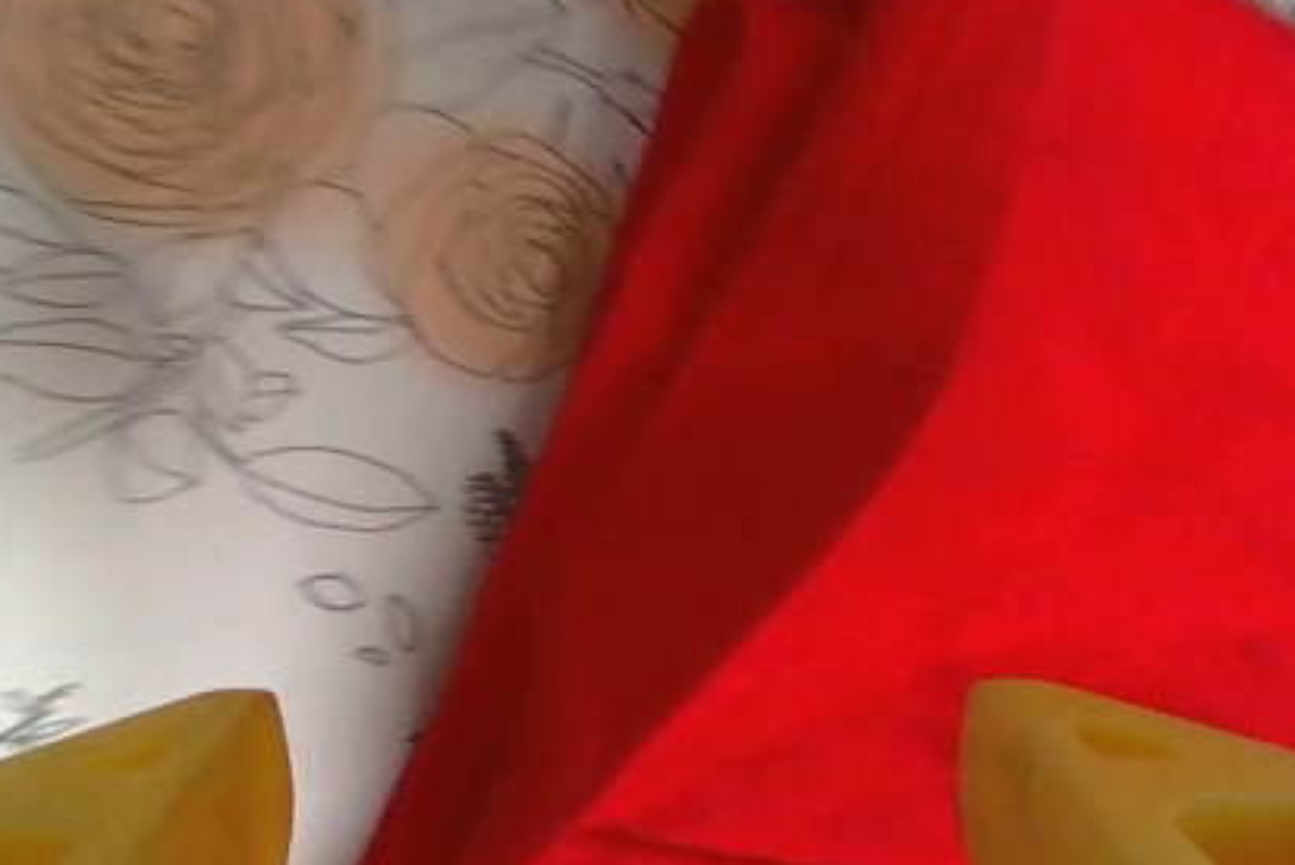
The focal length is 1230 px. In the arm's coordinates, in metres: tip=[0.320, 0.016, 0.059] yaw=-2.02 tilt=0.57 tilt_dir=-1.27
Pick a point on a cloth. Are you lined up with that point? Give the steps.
Cloth: pixel (1054, 334)
Where the gripper would land: (447, 578)
Offset right in the image ≈ 0.080 m
Offset up in the image ≈ 0.022 m
Image right, in the arm's axes = (cos(yaw), sin(yaw)) = (cos(-2.02), sin(-2.02)) = (-0.434, -0.901)
Image up, in the arm's axes = (-sin(yaw), cos(yaw)) = (0.901, -0.434)
Move = offset right × image right + offset up × image up = 0.080 × (-0.434, -0.901) + 0.022 × (0.901, -0.434) = (-0.015, -0.082) m
New position = tip + move = (0.320, 0.016) + (-0.015, -0.082) = (0.305, -0.066) m
Length of the move = √((-0.015)² + (-0.082)²) = 0.083 m
Lined up (within 0.02 m)? 0.083 ≥ 0.02, so no
